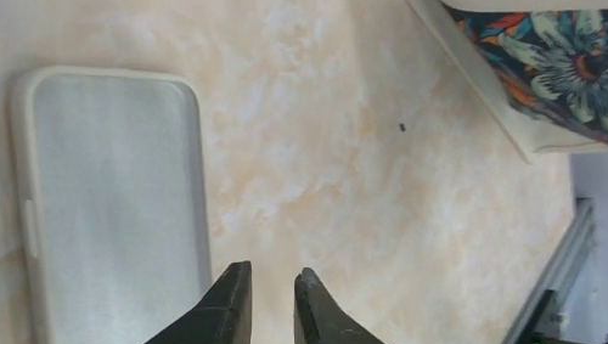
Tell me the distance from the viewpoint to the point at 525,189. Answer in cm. 56.6
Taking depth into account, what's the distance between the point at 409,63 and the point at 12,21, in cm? 26.7
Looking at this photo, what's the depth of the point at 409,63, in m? 0.377
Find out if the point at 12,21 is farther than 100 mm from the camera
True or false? True.
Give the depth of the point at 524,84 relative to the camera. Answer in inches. 14.7
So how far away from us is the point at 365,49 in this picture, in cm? 33.5
